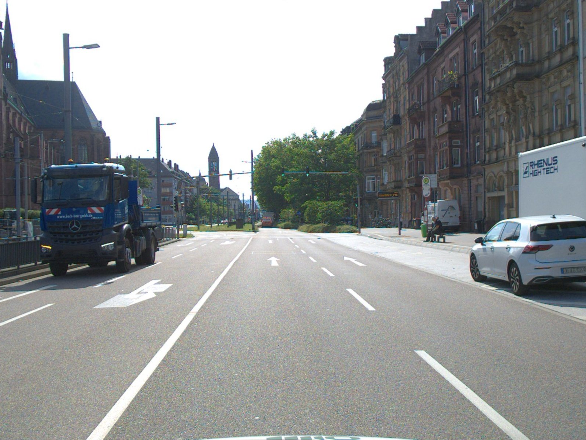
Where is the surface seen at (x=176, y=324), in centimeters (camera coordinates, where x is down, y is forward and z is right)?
(147, 874, -172)

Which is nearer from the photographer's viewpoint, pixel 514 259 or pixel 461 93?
pixel 514 259

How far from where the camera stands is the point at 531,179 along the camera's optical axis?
1796 cm

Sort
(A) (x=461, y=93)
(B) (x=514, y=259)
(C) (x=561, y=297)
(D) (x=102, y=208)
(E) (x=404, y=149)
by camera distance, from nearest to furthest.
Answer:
(C) (x=561, y=297)
(B) (x=514, y=259)
(D) (x=102, y=208)
(A) (x=461, y=93)
(E) (x=404, y=149)

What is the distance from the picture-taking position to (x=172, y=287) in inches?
541

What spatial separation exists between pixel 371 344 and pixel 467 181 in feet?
142

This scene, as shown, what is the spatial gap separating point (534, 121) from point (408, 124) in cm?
2743

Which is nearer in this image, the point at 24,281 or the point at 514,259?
the point at 514,259

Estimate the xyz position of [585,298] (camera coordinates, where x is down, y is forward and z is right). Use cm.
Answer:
(136, 1095, 536)

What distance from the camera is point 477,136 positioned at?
1800 inches

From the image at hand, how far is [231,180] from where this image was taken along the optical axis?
55.4m

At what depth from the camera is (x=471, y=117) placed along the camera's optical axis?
46675 mm

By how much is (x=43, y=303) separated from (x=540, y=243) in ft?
33.3

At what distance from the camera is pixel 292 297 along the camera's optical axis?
38.0 feet

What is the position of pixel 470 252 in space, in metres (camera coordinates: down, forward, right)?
(0.75, 14.63, 4.37)

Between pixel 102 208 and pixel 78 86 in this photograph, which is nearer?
pixel 102 208

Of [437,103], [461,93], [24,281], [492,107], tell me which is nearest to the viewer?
[24,281]

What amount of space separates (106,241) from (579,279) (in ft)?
44.7

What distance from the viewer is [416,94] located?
62.9 m

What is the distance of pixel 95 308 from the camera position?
10.8 metres

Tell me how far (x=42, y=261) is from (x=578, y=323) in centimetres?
1740

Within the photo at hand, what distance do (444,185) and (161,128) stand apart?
24.8m

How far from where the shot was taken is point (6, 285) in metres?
16.2
